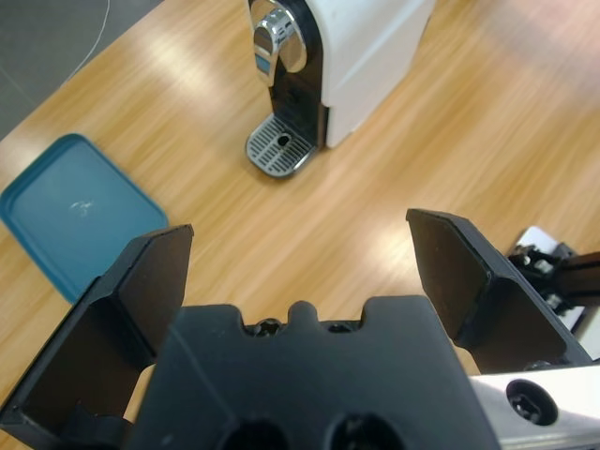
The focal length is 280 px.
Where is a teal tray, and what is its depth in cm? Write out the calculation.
Position in the image: (71, 216)
Edges: (27, 253), (123, 173)
Size in the image = sqrt((123 - 27)^2 + (253 - 173)^2) = 125 px
True size: about 17.3 cm
Depth = focal length * true size / size in the image = 280 * 17.3 / 125 = 38.8 cm
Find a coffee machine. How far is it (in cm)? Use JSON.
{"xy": [329, 67], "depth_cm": 25.3}
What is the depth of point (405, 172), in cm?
39.7
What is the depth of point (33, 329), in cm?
36.6
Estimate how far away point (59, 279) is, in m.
0.379
